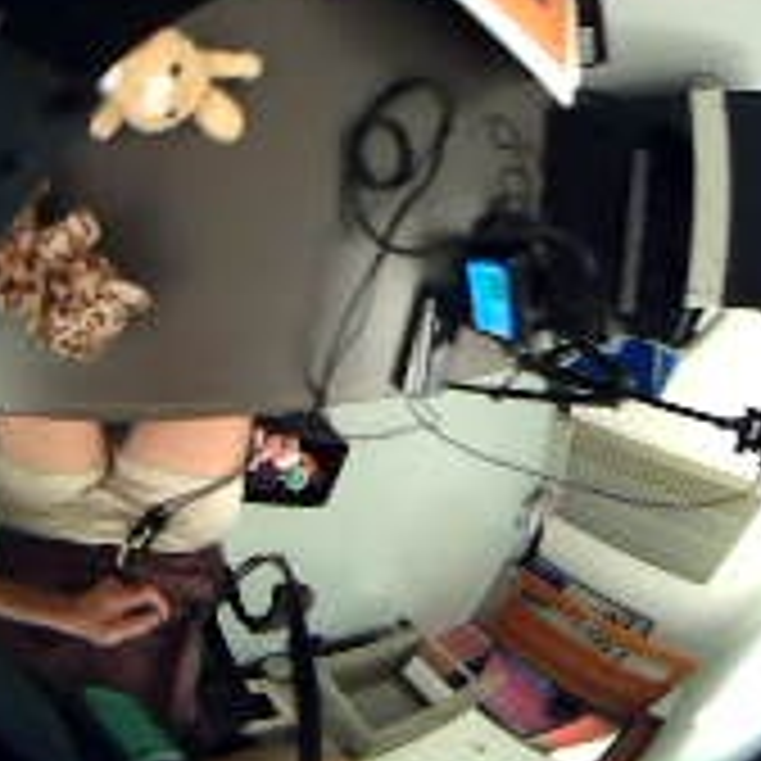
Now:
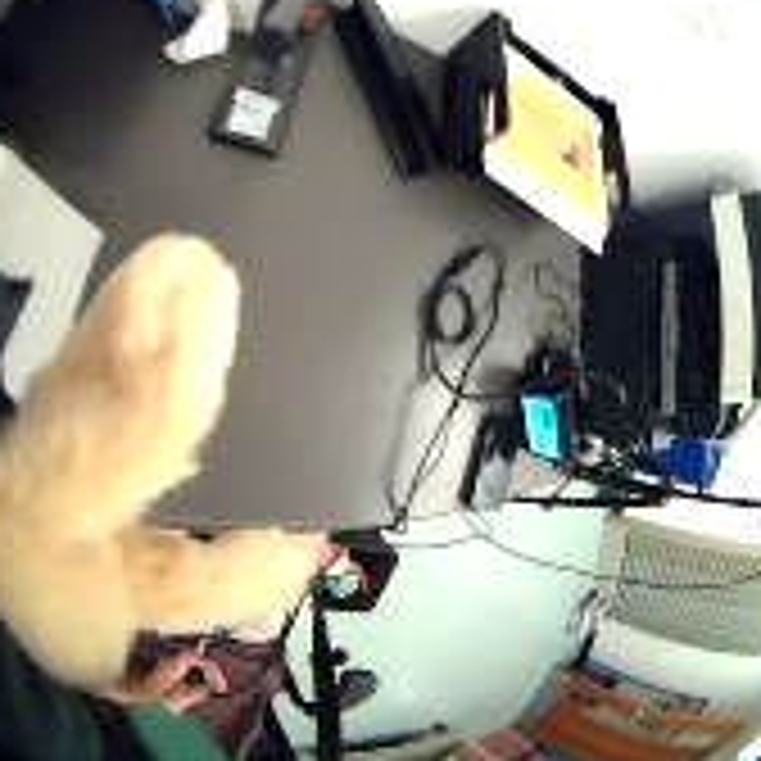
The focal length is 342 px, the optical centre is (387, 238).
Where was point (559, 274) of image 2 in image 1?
[517, 131]
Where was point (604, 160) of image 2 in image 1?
[579, 15]
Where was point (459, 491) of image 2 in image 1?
[390, 370]
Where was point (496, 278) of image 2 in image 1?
[440, 122]
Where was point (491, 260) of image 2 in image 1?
[436, 99]
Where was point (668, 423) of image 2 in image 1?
[625, 321]
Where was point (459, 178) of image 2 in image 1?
out of view
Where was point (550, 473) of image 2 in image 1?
[496, 358]
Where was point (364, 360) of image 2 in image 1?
[268, 198]
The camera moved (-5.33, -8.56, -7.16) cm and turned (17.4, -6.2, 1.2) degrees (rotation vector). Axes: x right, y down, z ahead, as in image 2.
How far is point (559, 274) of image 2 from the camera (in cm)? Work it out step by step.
In image 1: (517, 131)
Lens distortion: too large to triangulate
Estimated depth: about 60.3 cm
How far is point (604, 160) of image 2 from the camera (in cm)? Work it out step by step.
In image 1: (579, 15)
Lens distortion: too large to triangulate
Estimated depth: about 59.3 cm
